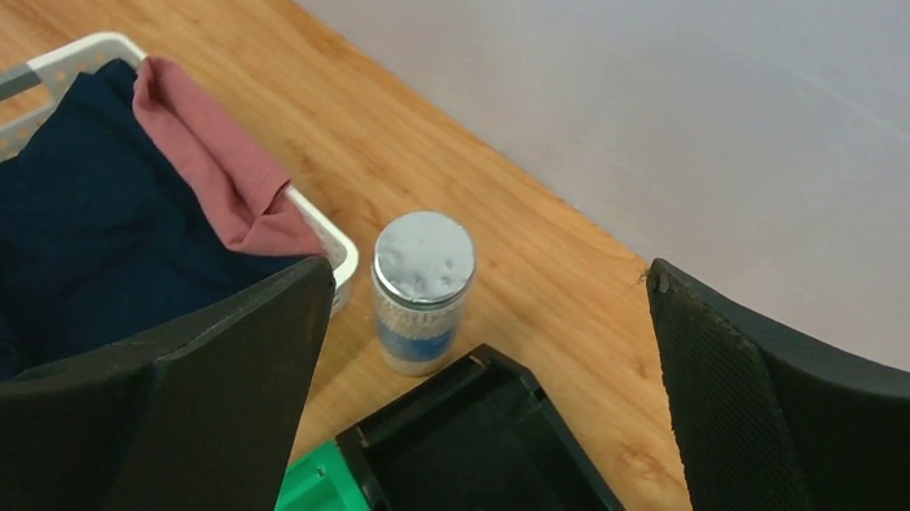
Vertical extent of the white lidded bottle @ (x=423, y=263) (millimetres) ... 150
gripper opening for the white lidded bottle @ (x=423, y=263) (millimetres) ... 54
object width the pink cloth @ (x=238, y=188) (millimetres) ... 52
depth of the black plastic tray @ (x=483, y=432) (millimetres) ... 404
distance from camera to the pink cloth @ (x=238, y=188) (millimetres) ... 396
